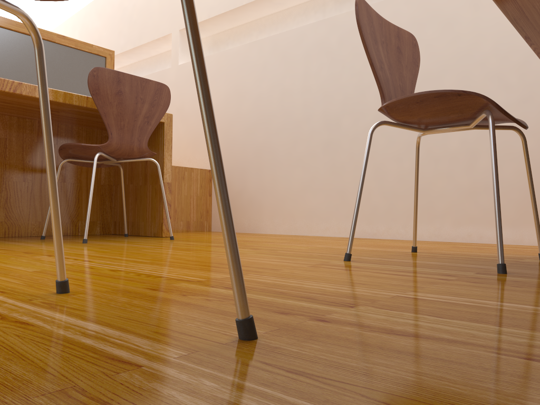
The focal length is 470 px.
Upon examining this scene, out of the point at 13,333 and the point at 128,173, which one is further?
the point at 128,173

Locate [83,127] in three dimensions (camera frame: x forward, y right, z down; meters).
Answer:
(2.42, -0.97, -0.39)

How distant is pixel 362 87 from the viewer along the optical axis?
2.44 m

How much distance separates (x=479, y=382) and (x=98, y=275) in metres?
0.71

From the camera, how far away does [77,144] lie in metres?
1.86

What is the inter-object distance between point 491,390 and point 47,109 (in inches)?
23.3

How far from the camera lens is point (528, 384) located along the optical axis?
1.04ft

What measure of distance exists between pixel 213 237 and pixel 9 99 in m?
1.06

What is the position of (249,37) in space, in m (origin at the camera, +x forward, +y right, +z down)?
(3.28, -0.14, -1.16)

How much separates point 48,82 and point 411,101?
193cm

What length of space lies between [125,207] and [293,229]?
0.94 meters

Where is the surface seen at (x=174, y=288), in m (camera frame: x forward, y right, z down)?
(0.72, -0.15, 0.13)

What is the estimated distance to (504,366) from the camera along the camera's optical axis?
356mm

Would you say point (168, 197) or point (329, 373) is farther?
point (168, 197)

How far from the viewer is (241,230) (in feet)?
9.74

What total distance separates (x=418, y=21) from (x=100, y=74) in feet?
4.87

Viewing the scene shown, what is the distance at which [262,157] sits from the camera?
9.43ft

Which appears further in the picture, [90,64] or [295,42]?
[295,42]

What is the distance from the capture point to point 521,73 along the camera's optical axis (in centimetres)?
195

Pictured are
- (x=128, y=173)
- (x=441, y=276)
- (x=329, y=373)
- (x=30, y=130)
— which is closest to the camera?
(x=329, y=373)

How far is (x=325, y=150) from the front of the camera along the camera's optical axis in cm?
257

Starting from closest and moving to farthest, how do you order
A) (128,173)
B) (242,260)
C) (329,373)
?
(329,373), (242,260), (128,173)

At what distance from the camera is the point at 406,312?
0.55 meters
